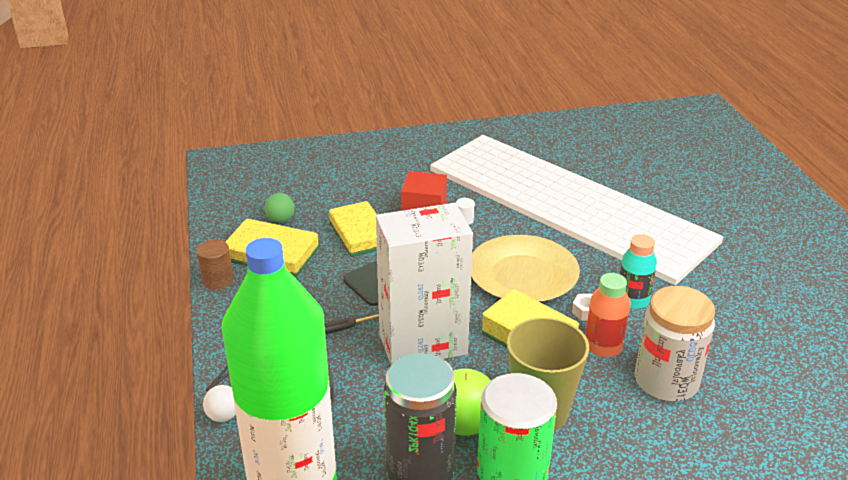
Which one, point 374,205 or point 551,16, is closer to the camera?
point 374,205

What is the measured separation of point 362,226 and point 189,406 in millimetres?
1085

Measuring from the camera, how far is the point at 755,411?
40.42 inches

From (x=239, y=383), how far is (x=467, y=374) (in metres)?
0.279

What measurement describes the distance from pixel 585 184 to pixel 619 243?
158 millimetres

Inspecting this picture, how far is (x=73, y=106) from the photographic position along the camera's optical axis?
134.22 inches

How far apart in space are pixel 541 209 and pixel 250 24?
9.908ft

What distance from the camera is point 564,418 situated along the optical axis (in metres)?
0.998

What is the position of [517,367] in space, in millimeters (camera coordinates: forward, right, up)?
(950, 97, -133)

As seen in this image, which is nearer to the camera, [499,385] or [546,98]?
[499,385]

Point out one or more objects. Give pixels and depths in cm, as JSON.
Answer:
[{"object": "cylinder", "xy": [466, 209], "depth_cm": 131.0}, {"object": "jar", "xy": [675, 343], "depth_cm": 98.3}]

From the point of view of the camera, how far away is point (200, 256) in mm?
1175

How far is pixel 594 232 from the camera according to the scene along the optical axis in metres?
1.281

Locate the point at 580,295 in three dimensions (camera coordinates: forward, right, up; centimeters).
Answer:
(116.7, 20.0, -7.1)

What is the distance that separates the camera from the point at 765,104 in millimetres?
3436

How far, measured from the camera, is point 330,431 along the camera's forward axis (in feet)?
2.841

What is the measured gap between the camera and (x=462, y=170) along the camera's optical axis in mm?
1416

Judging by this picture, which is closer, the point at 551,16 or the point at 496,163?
the point at 496,163
